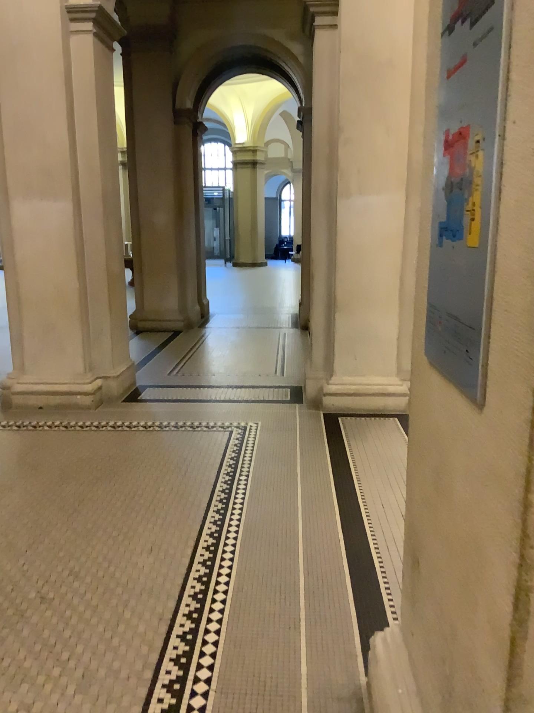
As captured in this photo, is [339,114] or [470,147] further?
[339,114]

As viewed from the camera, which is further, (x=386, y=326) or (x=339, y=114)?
(x=386, y=326)

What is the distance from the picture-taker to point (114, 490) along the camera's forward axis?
3.41 metres

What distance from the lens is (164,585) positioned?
2.51m

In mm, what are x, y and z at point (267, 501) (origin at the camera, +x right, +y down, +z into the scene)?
(6, 847, 3291)

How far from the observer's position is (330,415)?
4.81 metres

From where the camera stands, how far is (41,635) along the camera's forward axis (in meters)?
2.20

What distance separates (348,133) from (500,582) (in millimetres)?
4162

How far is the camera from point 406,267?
4.91 meters

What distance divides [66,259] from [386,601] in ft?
12.1

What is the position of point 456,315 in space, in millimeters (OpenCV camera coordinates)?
(386, -69, 1200)

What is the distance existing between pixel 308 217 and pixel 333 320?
895 mm

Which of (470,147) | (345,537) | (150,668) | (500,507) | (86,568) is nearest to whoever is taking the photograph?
(500,507)

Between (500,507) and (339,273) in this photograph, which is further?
(339,273)

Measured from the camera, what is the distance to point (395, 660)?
67.8 inches

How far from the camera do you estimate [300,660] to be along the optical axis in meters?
2.08

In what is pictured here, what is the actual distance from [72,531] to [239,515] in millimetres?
843

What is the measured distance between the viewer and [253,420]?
4.62 m

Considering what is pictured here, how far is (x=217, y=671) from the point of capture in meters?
2.03

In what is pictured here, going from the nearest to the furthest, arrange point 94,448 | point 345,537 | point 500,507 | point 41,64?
1. point 500,507
2. point 345,537
3. point 94,448
4. point 41,64

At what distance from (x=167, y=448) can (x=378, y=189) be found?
2.57m

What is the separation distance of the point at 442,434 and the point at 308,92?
158 inches

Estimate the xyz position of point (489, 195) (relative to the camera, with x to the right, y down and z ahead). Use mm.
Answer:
(373, -256, 987)
